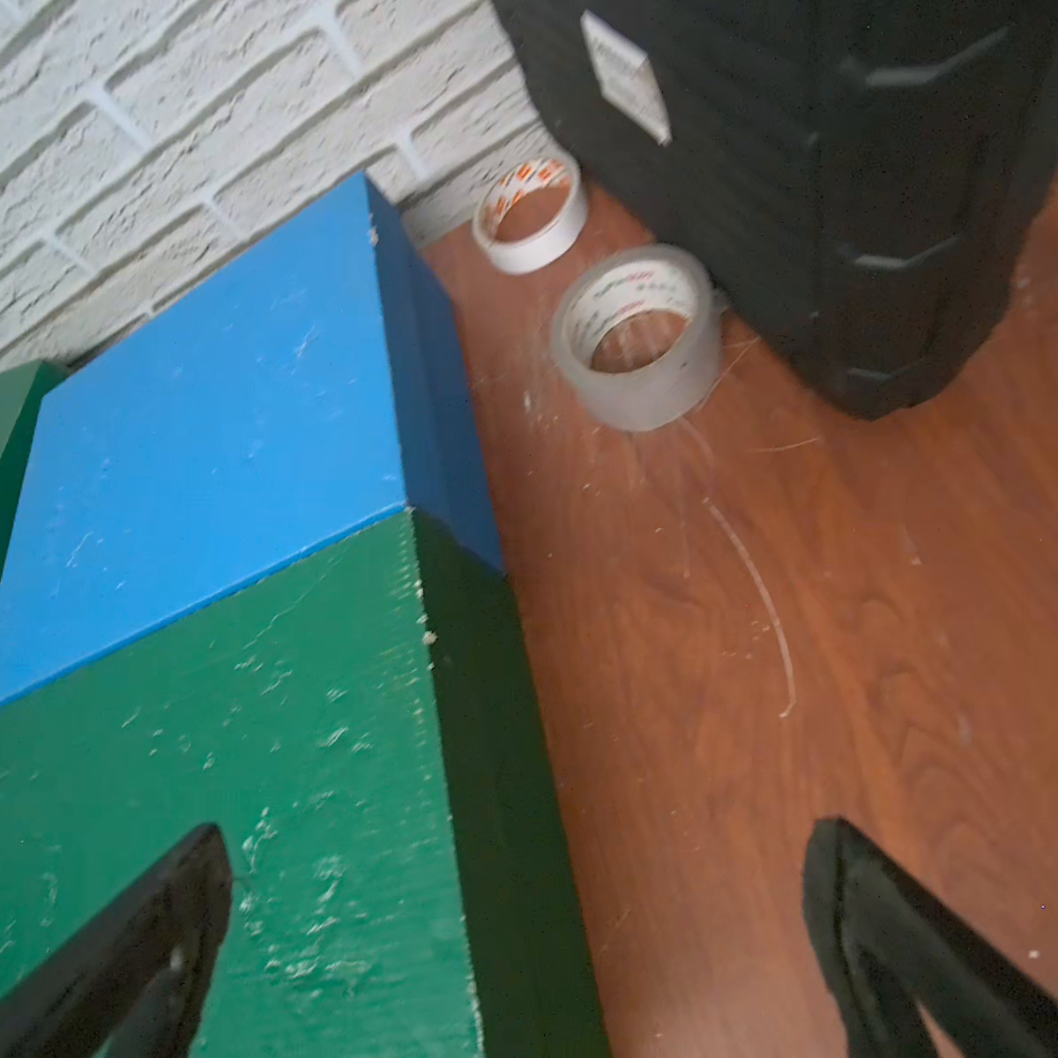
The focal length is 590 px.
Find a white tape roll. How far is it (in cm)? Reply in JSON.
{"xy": [654, 277], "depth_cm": 37.1}
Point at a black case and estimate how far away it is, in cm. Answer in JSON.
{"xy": [848, 178], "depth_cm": 18.8}
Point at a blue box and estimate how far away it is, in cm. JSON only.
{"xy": [272, 416], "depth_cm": 34.7}
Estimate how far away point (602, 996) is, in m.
0.28
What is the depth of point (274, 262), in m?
0.41
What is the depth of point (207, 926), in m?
0.09
